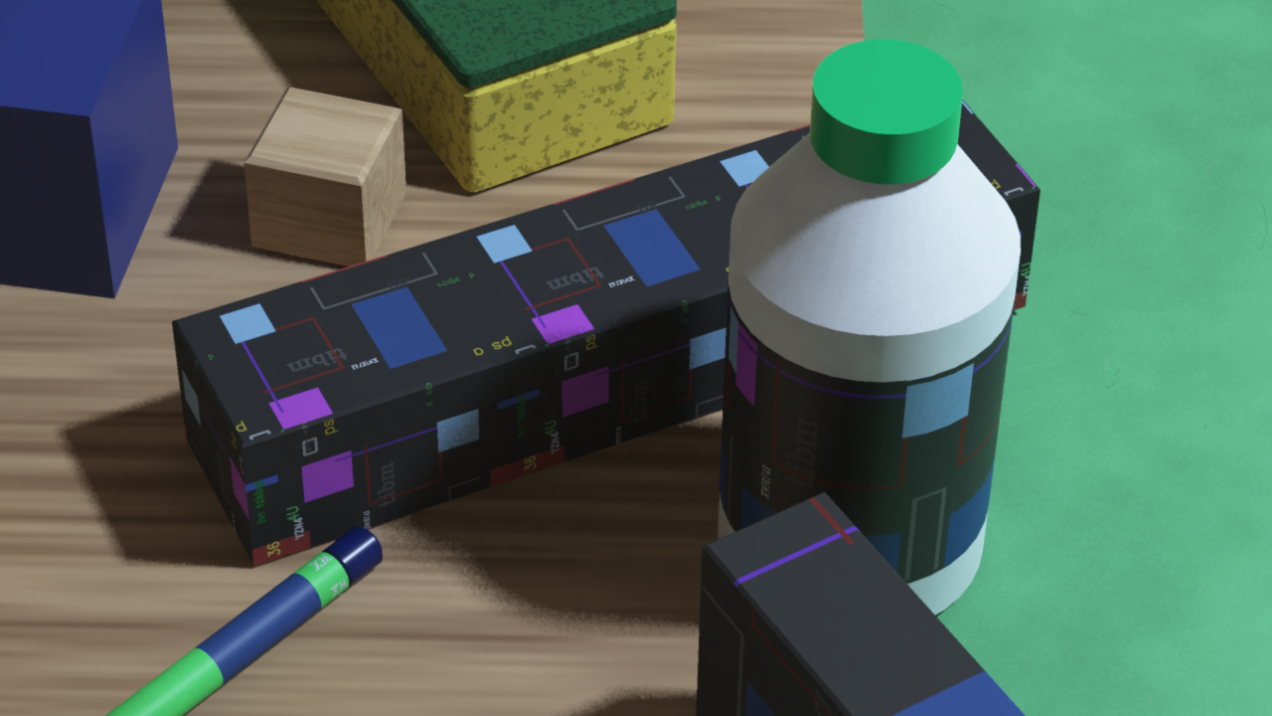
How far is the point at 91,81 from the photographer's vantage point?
29.93 inches

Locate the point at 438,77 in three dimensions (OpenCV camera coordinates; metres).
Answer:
(-0.049, -0.070, 0.807)

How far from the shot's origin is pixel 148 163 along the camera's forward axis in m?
0.806

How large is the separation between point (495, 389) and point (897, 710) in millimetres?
148

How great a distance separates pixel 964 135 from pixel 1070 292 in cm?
5.2

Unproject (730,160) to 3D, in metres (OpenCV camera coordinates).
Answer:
(0.023, -0.047, 0.770)

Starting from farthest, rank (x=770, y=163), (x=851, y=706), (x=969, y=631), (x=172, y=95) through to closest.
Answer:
(x=172, y=95), (x=770, y=163), (x=969, y=631), (x=851, y=706)

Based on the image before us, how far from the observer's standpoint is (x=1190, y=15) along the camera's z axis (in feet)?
2.888

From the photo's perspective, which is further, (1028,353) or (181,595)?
(1028,353)

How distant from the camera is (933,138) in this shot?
0.640m

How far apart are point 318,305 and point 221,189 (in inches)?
3.92

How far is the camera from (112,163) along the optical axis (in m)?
0.775

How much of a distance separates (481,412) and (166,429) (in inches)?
3.22

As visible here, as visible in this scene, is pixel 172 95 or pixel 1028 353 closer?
pixel 1028 353

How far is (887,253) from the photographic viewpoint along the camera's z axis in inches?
25.56

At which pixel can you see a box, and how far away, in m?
[485,350], 0.723 m

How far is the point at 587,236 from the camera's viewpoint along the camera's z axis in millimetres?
750

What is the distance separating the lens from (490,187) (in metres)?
0.823
